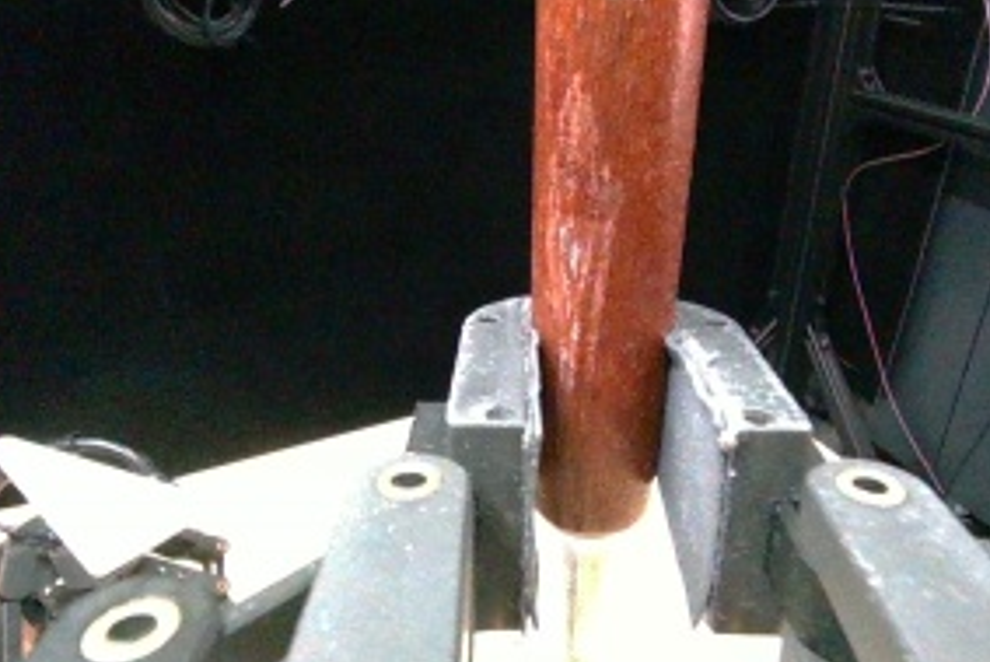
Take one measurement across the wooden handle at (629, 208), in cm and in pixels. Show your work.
True span ≈ 1.7 cm
Edge pixels: (536, 207), (683, 210)
Apparent span = √((683 − 536)² + (210 − 207)²) = 147 px
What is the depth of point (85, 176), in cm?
93.1
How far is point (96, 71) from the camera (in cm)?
88.5
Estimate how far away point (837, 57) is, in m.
1.238
